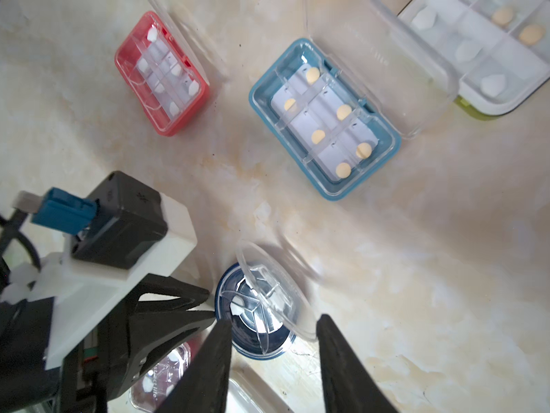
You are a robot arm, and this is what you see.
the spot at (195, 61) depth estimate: 0.223 meters
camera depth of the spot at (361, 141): 0.181 meters
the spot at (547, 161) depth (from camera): 0.150 meters
